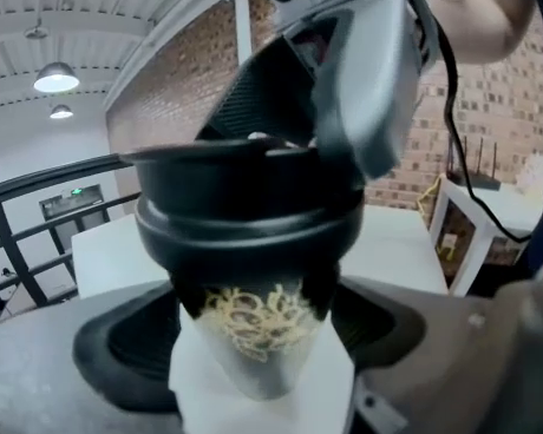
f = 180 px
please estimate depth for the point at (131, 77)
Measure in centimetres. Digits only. 179.8
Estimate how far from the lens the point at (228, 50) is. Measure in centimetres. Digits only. 101.5
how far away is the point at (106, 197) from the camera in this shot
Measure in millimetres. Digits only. 3650
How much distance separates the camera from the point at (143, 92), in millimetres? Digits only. 1783
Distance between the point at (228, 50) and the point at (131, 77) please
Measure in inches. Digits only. 90.1
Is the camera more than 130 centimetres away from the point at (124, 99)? yes
